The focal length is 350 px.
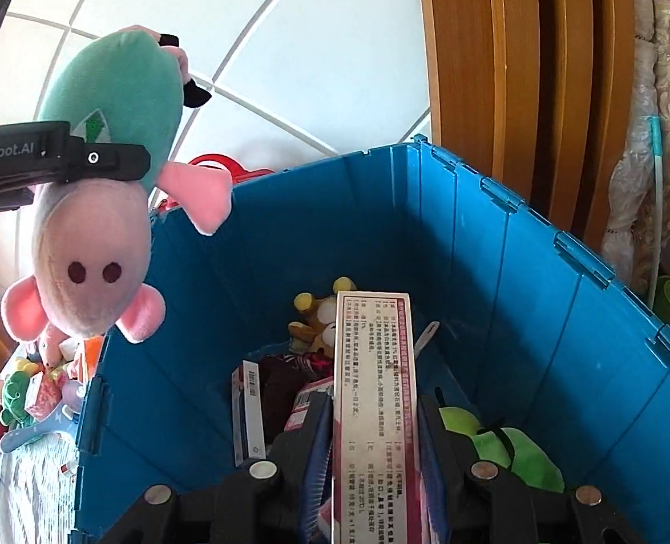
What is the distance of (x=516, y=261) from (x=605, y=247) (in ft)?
2.580

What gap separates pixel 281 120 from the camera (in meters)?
0.713

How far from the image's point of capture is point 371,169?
0.513 metres

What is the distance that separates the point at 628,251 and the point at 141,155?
1.175 m

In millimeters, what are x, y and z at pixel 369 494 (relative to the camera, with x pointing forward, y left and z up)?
(89, -9, -66)

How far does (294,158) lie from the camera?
0.768 m

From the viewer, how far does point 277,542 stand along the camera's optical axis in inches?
2.36

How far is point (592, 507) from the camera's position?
48mm

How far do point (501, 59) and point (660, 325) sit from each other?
23.14 inches

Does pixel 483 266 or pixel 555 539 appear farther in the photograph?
pixel 483 266

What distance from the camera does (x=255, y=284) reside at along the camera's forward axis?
55.9 cm

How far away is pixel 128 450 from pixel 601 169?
1001 mm

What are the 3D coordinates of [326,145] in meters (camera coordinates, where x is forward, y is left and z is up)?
(0.759, 0.023, 0.288)

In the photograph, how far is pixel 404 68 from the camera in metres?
0.664

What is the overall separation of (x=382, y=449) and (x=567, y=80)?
30.67 inches

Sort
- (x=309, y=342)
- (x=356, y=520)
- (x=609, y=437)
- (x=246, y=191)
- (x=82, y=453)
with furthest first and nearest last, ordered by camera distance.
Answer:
(x=309, y=342)
(x=246, y=191)
(x=609, y=437)
(x=82, y=453)
(x=356, y=520)

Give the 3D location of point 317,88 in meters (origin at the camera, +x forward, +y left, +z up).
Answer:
(0.679, 0.045, 0.395)

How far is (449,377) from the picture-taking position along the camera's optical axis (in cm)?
49.2

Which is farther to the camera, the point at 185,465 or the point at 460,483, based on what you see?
the point at 185,465

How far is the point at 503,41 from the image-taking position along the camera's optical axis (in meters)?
0.498

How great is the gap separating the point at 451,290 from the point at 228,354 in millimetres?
339

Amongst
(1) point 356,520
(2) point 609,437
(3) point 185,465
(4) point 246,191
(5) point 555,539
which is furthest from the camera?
(4) point 246,191
